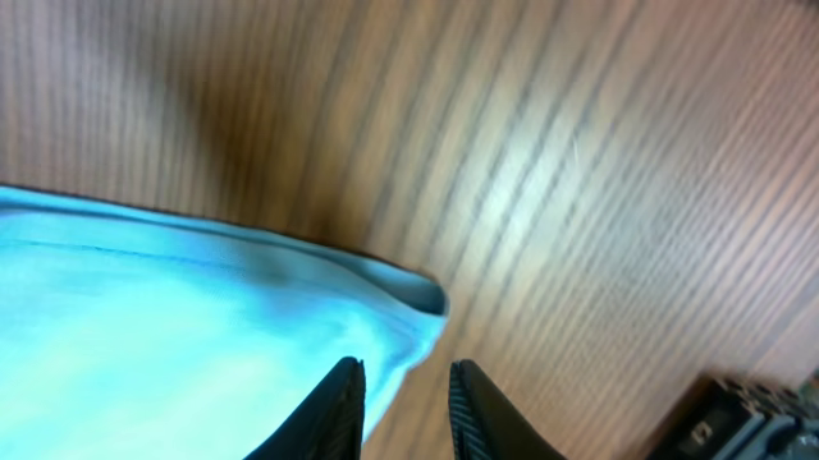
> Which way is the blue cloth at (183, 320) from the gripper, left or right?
Left, judging by the image.
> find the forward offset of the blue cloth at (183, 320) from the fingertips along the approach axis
2.4cm from the fingertips.
